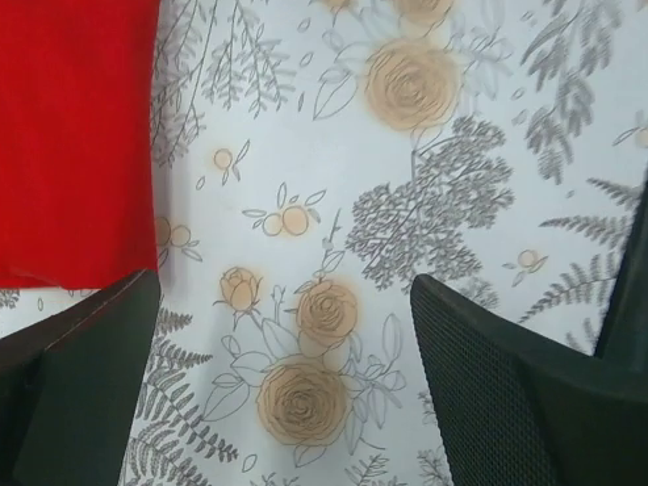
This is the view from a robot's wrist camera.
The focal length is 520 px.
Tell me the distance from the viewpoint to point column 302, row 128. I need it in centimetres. roughly 22.5 centimetres
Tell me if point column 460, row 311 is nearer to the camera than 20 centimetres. yes
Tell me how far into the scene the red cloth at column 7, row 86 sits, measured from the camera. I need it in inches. roughly 8.0 inches
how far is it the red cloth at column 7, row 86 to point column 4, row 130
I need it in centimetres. roughly 1.9 centimetres
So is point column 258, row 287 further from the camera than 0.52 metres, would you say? no
